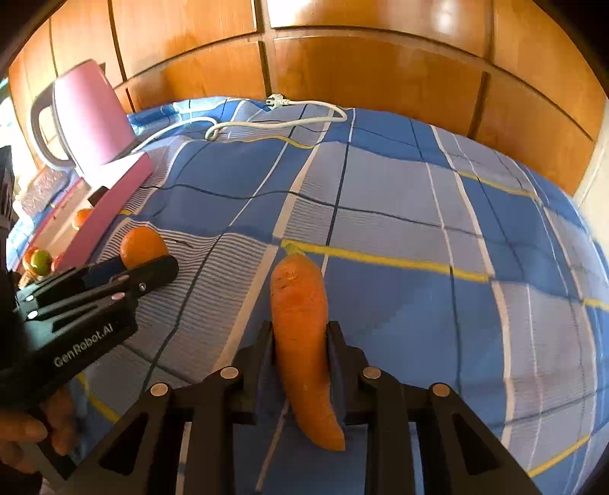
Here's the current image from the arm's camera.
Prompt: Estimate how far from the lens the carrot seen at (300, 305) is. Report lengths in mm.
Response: About 105 mm

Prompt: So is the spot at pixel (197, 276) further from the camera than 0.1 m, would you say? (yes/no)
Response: Yes

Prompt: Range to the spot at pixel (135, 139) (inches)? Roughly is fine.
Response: About 13 in

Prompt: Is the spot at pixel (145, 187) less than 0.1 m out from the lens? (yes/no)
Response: No

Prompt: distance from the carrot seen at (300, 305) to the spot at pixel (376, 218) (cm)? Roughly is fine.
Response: About 11 cm

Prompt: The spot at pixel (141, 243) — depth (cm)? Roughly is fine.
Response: About 13 cm

